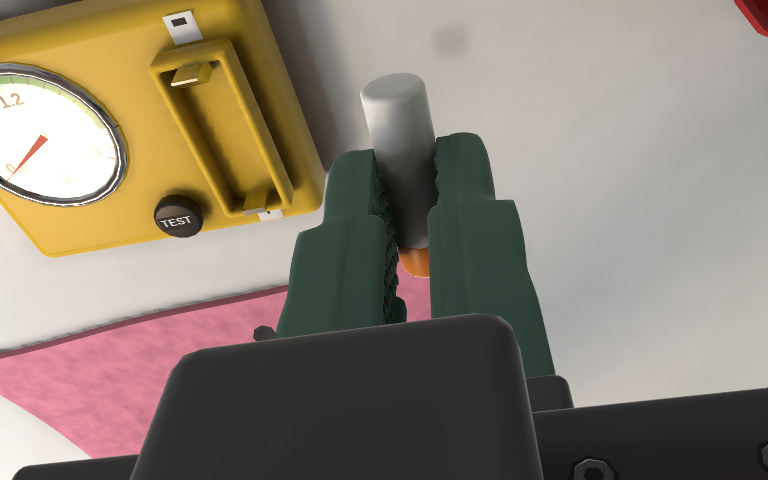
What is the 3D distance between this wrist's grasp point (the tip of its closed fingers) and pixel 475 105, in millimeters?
94

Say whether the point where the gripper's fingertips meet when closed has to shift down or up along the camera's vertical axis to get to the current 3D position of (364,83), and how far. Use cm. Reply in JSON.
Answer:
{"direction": "up", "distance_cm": 4.4}

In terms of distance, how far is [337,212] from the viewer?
0.430ft

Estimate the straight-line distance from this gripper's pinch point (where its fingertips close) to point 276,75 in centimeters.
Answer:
8.0

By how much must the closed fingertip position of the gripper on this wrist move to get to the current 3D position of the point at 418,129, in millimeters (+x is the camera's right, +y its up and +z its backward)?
(0, 12, 19)

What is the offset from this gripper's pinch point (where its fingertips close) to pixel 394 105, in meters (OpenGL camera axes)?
(-0.005, 0.016, 0.023)

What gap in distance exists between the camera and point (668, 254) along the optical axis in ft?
0.955

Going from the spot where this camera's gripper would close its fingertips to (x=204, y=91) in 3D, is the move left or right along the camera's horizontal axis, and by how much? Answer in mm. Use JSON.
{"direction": "left", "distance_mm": 64}

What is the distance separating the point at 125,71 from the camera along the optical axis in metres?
0.205

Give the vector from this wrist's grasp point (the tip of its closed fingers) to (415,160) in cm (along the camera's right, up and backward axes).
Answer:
(-0.1, 0.6, 1.5)

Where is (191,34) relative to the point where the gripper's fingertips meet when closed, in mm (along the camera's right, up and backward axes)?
(-65, 50, -38)

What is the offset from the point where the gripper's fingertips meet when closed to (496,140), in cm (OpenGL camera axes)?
(3.5, 2.6, -9.3)

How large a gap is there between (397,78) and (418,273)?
0.048 metres

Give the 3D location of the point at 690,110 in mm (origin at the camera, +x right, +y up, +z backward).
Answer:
(113, 48, -241)

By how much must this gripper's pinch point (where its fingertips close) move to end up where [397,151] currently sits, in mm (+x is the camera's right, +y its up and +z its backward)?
(-5, 7, 17)

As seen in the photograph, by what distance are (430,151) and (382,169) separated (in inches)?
0.45

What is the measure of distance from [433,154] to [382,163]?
1.1cm

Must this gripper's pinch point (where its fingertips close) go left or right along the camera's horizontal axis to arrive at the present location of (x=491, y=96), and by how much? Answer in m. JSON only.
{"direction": "right", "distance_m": 0.031}

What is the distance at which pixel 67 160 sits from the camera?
228 millimetres

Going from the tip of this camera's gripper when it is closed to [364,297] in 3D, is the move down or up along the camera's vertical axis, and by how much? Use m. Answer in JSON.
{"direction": "down", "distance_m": 0.021}
